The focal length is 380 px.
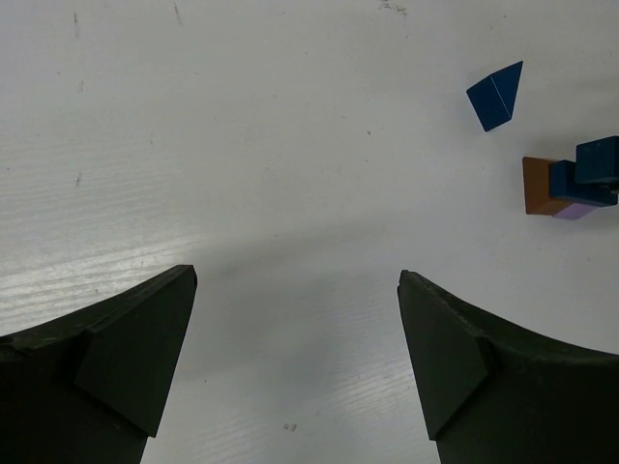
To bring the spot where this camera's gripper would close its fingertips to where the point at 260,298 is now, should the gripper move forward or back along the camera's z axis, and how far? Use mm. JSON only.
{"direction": "forward", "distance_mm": 111}

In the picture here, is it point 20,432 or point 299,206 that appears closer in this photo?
point 20,432

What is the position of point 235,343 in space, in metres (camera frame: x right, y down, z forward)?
(-0.049, 0.072, 0.253)

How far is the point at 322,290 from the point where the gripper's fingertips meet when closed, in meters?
0.13

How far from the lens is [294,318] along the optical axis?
26.6cm

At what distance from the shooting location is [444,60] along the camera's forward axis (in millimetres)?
326

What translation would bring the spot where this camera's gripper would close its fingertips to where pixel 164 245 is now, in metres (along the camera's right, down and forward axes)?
(-0.088, -0.010, 0.096)

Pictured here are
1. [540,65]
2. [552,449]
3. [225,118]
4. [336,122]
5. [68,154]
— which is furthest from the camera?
[540,65]

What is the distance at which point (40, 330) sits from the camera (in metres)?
0.08

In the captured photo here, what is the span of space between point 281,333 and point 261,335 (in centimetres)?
1.4

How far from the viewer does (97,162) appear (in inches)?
9.37

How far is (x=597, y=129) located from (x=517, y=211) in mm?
138

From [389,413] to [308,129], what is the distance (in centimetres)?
22.0

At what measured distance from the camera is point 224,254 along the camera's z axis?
0.26 metres

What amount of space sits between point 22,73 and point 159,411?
23.0 cm

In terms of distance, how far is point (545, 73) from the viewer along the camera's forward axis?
360 mm

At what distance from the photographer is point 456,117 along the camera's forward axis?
323 mm

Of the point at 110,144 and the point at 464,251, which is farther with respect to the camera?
the point at 464,251

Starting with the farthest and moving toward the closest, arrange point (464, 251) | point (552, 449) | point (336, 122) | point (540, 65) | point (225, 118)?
point (540, 65), point (464, 251), point (336, 122), point (225, 118), point (552, 449)

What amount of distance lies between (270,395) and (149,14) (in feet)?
0.89

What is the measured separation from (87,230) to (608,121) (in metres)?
0.48

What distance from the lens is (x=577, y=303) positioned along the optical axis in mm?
345

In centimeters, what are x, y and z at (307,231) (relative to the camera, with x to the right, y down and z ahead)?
(-0.2, -0.3, 27.4)

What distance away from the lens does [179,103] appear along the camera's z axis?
25.6 centimetres

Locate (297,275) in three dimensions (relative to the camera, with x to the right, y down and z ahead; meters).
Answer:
(-0.009, 0.028, 0.269)

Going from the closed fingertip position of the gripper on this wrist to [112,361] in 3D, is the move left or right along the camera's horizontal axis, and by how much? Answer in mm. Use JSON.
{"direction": "left", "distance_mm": 41}
